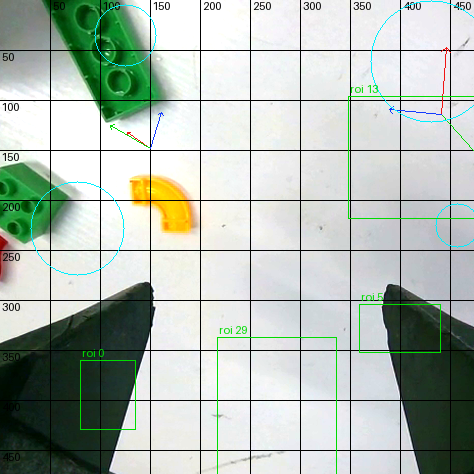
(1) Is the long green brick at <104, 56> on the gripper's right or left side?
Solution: left
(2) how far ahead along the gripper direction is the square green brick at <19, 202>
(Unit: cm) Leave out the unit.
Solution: 7.3
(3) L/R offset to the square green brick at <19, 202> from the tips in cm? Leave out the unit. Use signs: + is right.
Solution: -13.7
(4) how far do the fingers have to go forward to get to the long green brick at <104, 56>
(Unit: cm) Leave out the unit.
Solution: 12.3
